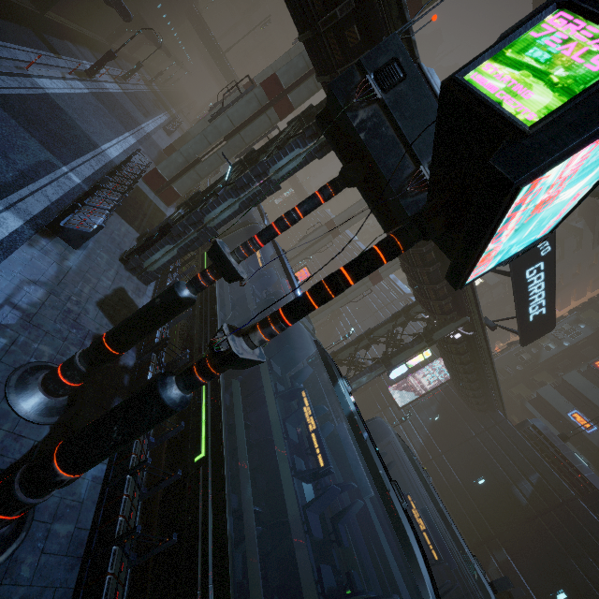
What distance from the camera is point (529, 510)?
68.4 ft

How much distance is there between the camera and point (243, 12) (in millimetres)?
78188

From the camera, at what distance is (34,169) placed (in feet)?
33.8

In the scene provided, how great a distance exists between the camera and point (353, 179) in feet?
17.4

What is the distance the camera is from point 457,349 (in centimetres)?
1978

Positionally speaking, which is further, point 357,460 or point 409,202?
point 357,460

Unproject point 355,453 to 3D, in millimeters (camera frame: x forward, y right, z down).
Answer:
(7844, 1458, 4032)

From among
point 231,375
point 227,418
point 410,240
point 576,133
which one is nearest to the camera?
point 576,133

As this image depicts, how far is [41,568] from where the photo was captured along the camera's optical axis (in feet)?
15.8

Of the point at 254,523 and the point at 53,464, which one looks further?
the point at 254,523

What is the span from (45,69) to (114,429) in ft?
69.3

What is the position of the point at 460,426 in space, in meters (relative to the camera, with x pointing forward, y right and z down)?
(26.22, 14.13, 11.10)

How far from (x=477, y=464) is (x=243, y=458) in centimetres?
2518

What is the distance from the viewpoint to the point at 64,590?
4.89 m

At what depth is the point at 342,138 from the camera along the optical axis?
562 cm

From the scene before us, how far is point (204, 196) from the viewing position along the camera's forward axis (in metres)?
13.2

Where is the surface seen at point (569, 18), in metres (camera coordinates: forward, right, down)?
(2.27, 2.05, -2.13)

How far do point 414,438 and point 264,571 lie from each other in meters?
24.8

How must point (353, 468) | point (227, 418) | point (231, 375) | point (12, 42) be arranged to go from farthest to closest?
point (12, 42)
point (231, 375)
point (227, 418)
point (353, 468)

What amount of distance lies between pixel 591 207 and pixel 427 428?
122 ft

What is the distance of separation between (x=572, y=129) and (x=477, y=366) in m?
22.4

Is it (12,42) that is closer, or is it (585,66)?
(585,66)

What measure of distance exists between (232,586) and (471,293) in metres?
15.9
